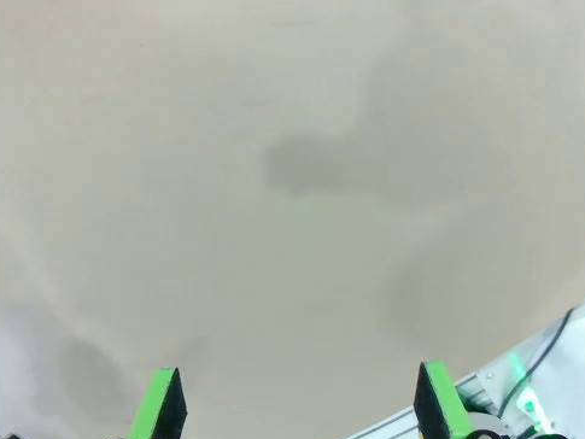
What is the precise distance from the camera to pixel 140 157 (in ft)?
1.032

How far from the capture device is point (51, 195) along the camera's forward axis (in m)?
0.332

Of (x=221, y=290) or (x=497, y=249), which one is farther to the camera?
(x=221, y=290)

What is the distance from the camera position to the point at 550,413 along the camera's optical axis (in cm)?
41.1

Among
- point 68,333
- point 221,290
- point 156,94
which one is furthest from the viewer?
point 68,333

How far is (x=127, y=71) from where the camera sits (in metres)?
0.294

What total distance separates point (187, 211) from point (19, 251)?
18.0cm

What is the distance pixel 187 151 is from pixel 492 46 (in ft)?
0.751

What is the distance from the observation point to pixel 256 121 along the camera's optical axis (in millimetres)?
298

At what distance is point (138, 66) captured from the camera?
11.52 inches

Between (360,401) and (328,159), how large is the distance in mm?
216

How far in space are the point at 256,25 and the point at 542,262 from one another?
278mm

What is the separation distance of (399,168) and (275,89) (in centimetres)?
10.1

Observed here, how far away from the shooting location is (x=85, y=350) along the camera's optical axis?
38.1 centimetres

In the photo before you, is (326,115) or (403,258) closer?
(326,115)

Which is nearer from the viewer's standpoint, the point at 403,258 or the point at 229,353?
the point at 403,258

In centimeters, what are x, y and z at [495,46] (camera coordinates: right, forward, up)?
(13.9, 26.4, 12.1)

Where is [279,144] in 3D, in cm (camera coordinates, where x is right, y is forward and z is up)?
(-0.9, 30.2, 5.3)

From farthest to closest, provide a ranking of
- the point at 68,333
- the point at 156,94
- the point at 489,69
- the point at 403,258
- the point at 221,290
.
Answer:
the point at 68,333 > the point at 221,290 > the point at 403,258 > the point at 156,94 > the point at 489,69

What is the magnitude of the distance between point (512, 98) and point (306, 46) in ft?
0.482

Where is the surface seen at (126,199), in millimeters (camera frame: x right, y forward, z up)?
(-130, 326, 17)

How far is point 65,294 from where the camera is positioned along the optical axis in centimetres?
36.2

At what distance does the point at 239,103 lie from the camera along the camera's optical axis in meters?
0.295
